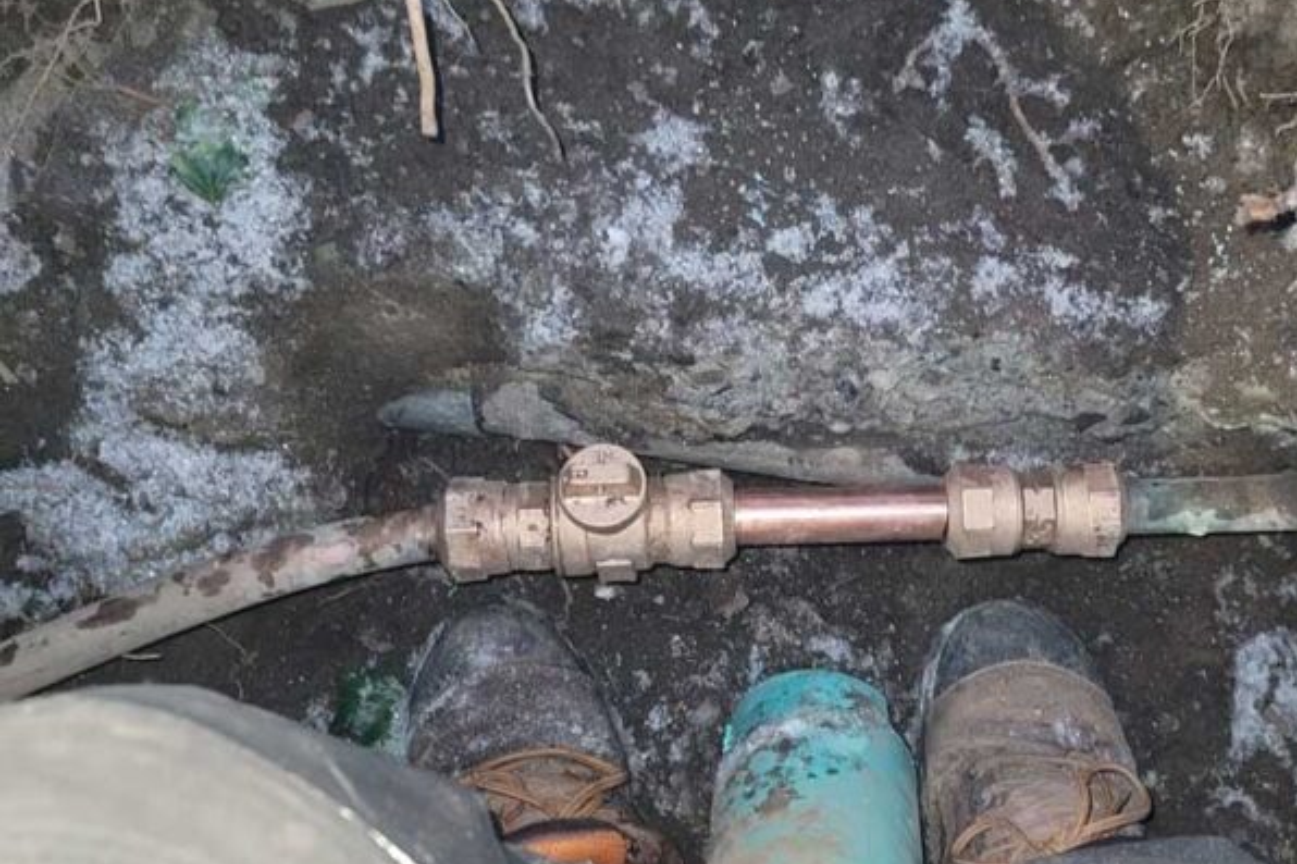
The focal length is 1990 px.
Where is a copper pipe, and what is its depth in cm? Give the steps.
Position in the image: (838, 516)
Edge pixels: (736, 516), (945, 514)
Apparent size = √((945 − 736)² + (516 − 514)²) = 209 px
Real size ≈ 11.0 cm
Distance from the camera = focal length × real size ÷ apparent size = 1990 × 11.0 ÷ 209 = 104.7 cm
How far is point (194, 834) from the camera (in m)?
0.611
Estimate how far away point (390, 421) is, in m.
1.129
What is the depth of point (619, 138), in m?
1.041
